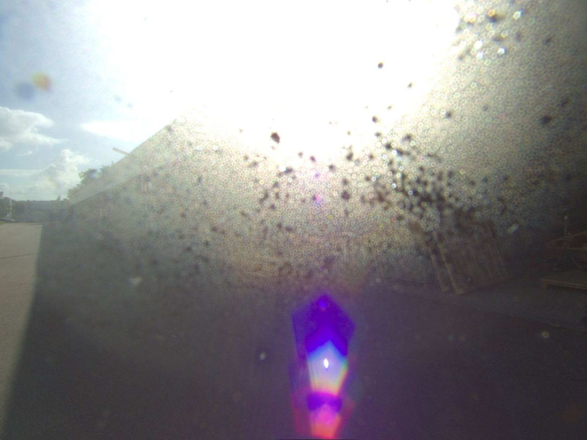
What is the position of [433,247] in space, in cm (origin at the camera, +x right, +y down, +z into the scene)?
(242, 46, 607)

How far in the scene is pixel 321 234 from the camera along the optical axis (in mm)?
8737

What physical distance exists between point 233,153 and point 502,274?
59.8 ft

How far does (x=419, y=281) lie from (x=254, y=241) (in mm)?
9116

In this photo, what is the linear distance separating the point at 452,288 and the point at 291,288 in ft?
9.48

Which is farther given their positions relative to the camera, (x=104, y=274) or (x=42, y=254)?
(x=42, y=254)

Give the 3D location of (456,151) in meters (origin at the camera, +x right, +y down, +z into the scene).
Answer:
(8.56, -3.43, 18.42)

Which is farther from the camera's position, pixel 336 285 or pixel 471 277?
pixel 336 285

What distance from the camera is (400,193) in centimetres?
959

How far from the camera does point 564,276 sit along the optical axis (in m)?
6.14

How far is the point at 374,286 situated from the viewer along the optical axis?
658cm

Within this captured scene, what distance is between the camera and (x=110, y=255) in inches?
538

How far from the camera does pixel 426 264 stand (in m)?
6.27

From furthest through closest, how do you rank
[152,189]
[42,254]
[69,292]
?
[152,189], [42,254], [69,292]

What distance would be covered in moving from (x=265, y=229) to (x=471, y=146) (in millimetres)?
10661

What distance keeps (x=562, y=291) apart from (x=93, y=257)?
13.8m

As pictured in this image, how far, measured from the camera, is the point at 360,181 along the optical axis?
31.4 ft

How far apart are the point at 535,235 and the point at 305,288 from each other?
9677mm

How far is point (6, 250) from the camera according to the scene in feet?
55.9

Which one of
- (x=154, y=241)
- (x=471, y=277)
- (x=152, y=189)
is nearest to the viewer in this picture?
(x=471, y=277)

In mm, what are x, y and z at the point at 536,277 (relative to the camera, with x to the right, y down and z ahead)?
(5080, 1156, 7199)

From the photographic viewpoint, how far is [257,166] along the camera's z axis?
1088 inches
